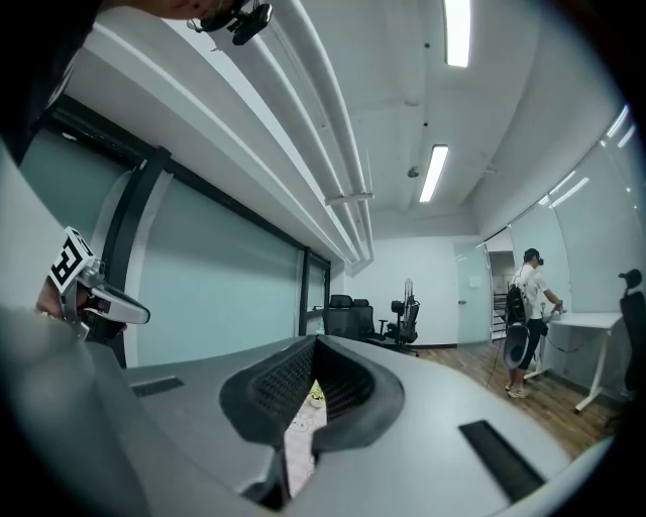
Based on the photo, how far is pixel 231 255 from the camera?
975 millimetres

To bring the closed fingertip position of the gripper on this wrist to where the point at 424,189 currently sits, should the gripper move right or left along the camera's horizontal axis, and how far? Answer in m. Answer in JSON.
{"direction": "right", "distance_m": 1.549}

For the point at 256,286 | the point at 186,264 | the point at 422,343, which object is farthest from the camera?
the point at 422,343

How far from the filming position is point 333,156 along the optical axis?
188.4 centimetres

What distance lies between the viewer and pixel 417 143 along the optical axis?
5.290 feet

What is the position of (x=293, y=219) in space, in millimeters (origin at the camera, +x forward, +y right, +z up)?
(1196, -241, 323)

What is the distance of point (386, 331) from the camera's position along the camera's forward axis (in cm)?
270.0

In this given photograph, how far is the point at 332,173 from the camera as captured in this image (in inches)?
38.47

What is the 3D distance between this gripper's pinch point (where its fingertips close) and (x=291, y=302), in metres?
1.632

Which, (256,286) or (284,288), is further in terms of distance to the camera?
(284,288)

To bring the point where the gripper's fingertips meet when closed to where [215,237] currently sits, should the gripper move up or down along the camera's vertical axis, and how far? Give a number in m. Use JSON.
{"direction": "up", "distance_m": 0.194}

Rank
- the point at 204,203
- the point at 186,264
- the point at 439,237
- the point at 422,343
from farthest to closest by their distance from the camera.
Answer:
1. the point at 439,237
2. the point at 422,343
3. the point at 204,203
4. the point at 186,264

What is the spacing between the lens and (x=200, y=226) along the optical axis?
0.758 m

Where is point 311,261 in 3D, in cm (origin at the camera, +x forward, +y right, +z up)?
(206.6, -16.0, -1.9)

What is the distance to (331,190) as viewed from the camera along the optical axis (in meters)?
1.115

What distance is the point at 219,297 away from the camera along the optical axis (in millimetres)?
866

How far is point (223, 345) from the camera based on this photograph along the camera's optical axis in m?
0.840

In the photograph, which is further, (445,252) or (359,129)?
(445,252)

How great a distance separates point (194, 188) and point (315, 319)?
6.844ft

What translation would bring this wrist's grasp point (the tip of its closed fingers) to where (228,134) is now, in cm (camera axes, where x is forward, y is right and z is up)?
(44.2, -45.3, 66.2)

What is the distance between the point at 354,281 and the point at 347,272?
0.468 m

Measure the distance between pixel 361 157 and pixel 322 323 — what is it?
2347 millimetres

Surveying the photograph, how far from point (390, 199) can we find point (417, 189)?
60.7 centimetres

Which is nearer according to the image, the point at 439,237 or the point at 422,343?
the point at 422,343

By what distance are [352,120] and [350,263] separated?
2.544 meters

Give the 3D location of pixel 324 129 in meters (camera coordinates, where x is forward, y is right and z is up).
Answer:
(1.481, 0.016, 1.534)

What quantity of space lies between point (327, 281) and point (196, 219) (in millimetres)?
2047
